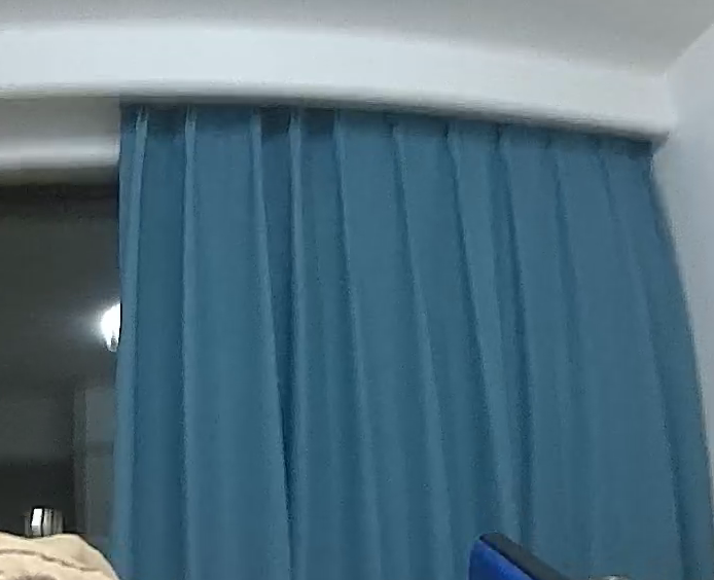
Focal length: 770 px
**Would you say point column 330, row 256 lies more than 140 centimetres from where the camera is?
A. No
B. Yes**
B.

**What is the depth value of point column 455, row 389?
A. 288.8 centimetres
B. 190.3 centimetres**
B.

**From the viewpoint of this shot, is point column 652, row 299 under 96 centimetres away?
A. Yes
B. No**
B.

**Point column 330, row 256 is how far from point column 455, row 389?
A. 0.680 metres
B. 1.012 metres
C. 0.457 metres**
C.

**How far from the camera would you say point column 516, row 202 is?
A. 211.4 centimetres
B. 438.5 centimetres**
A.

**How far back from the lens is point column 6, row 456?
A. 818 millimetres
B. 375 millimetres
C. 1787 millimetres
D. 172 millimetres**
C.

